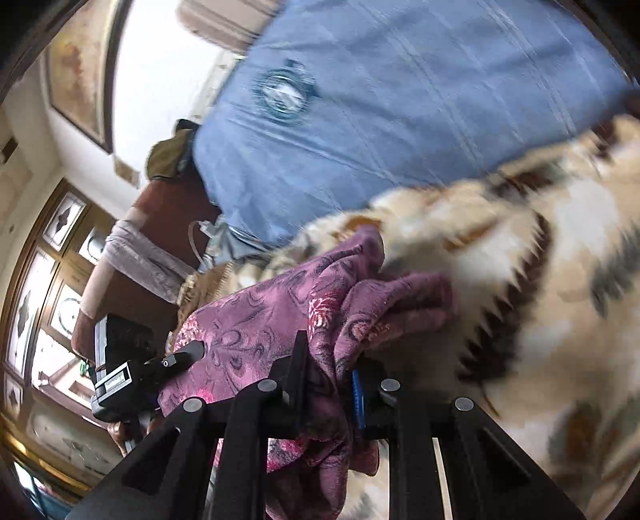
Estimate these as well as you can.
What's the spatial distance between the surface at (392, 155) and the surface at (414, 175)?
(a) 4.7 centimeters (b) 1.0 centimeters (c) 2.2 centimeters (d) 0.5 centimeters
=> a
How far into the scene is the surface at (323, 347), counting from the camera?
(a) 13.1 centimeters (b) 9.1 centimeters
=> b
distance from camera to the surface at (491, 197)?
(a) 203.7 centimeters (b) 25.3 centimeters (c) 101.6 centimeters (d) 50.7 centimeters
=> b
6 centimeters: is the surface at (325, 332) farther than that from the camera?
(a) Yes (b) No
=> a
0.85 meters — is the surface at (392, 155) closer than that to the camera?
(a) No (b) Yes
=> b
